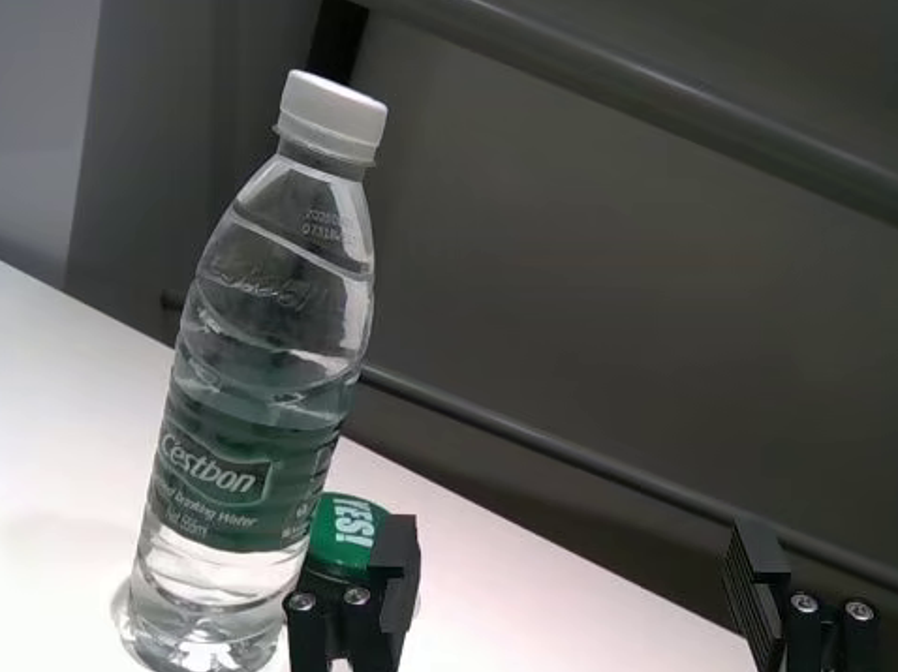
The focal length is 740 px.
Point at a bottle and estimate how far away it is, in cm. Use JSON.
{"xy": [277, 316], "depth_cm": 22.0}
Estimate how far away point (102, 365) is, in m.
0.464
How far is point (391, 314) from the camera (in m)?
0.973
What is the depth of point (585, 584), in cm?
46.7
